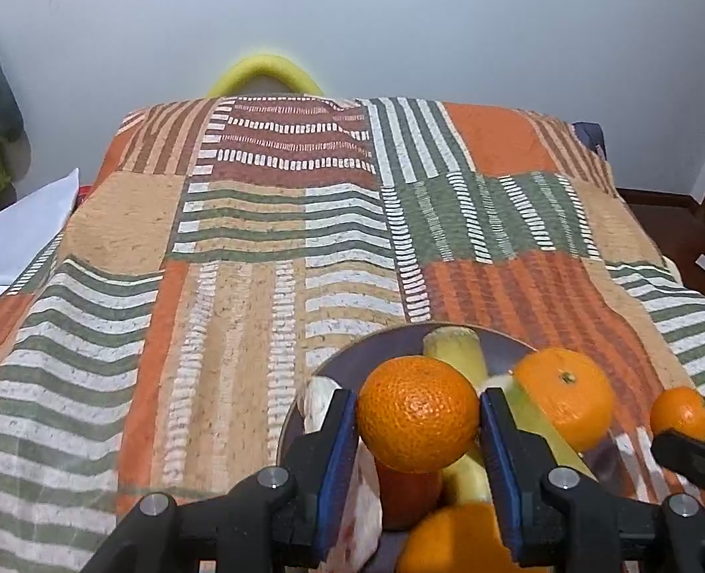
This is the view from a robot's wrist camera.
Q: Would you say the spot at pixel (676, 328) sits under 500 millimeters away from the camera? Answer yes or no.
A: yes
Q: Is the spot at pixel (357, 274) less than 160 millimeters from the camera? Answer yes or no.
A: no
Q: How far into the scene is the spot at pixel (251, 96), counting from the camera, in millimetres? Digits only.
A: 495
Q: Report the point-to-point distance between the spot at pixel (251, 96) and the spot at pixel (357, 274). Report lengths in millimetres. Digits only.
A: 340
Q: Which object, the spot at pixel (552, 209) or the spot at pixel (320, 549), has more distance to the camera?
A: spot at pixel (552, 209)
